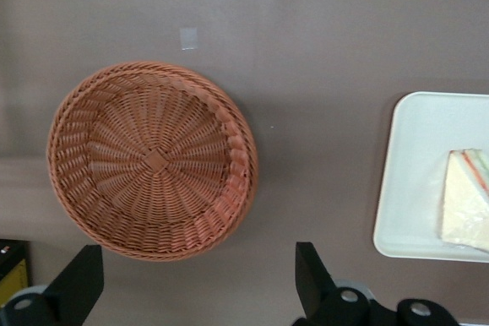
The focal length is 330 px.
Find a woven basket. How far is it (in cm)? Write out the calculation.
Pixel: (154, 165)
Edge pixels: (48, 161), (257, 161)
Size in pixels = 257 - 48 = 209 px
Real size ~ 29.1 cm
Distance = focal length * real size / size in pixels = 330 * 29.1 / 209 = 45.9 cm
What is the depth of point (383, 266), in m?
0.534
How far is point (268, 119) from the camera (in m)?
0.487
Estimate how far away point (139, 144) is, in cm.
49.4
